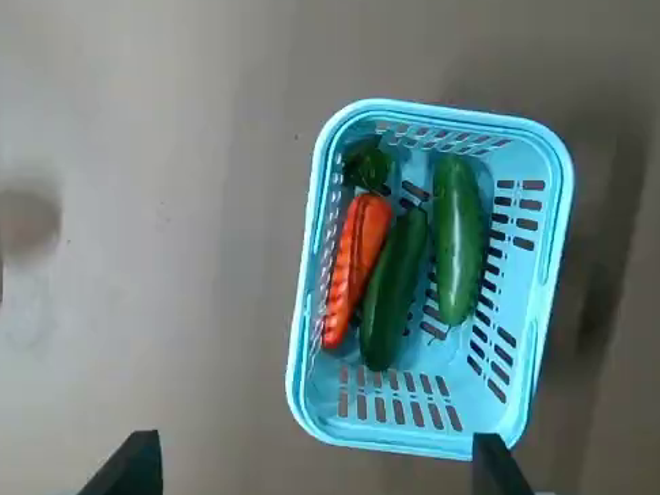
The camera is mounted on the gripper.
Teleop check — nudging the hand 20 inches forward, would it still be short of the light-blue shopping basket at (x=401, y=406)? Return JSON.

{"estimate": false}

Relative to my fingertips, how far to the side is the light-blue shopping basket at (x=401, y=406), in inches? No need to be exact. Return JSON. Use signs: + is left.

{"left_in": -2}

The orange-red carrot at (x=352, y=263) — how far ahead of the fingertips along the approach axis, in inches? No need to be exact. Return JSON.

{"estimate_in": 14}

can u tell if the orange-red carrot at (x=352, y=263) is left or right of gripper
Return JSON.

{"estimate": "right"}

